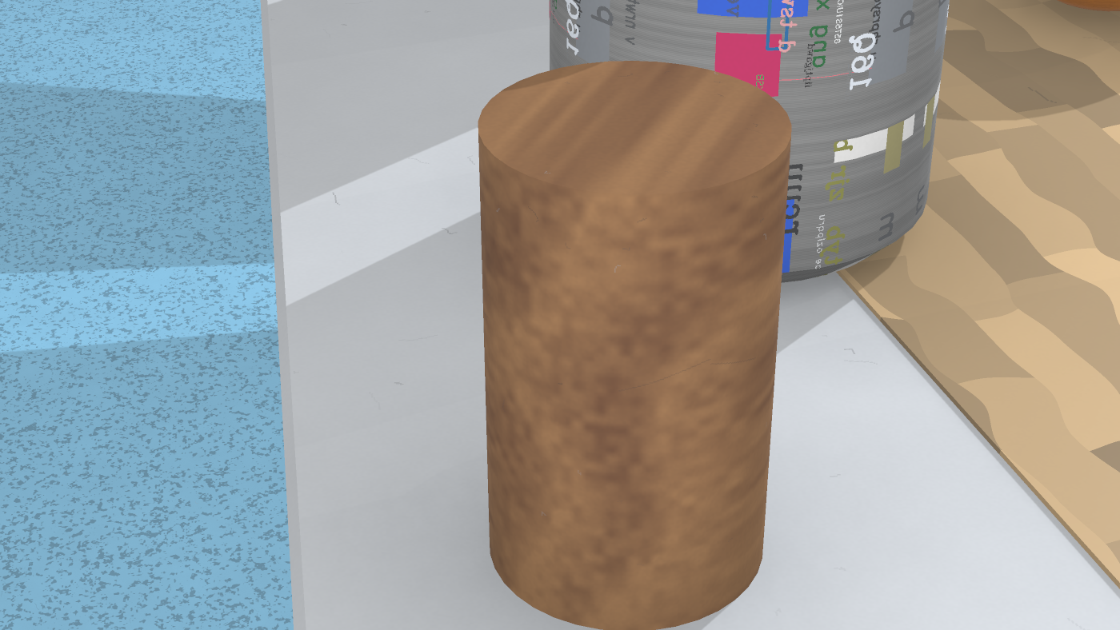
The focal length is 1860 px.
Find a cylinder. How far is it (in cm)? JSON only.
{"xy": [630, 336], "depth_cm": 26.4}
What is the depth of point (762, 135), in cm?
26.9
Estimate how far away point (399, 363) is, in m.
0.360
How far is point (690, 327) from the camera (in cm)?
26.5
